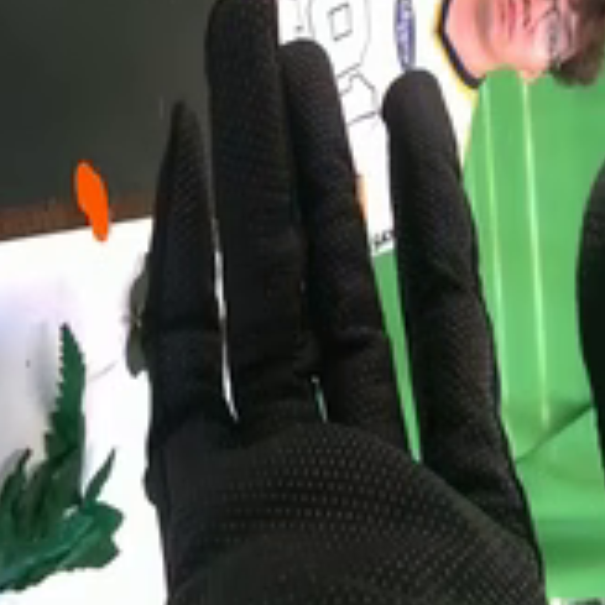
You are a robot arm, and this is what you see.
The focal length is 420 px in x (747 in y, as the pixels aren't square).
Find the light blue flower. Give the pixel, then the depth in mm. Not visible.
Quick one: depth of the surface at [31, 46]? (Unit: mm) 165
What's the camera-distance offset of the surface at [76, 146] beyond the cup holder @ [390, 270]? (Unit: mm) Not found.
